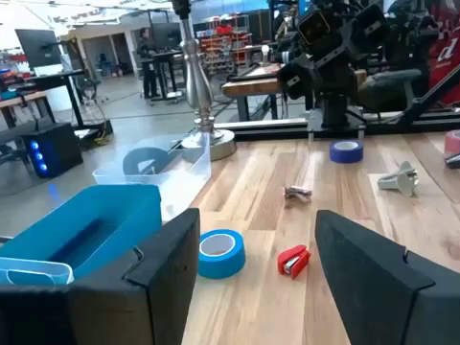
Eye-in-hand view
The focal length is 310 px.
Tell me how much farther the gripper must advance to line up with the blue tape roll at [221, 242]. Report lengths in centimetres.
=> Roughly 23.2 centimetres.
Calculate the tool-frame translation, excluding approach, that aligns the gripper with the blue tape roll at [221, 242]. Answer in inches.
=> Left: 0.9 inches / down: 6.0 inches.
